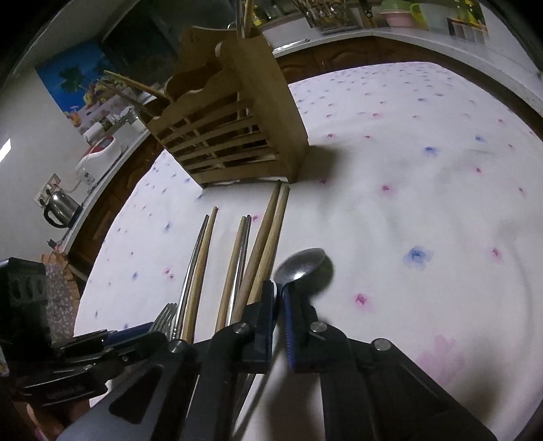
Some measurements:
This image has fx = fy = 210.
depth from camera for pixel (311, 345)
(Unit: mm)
72 mm

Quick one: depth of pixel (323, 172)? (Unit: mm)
180 mm

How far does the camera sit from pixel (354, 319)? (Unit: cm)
10.2 cm

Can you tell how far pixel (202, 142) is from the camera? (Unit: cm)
18.5 cm

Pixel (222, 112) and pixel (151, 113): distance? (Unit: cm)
10.5 cm

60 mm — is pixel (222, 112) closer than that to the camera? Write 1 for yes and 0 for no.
0

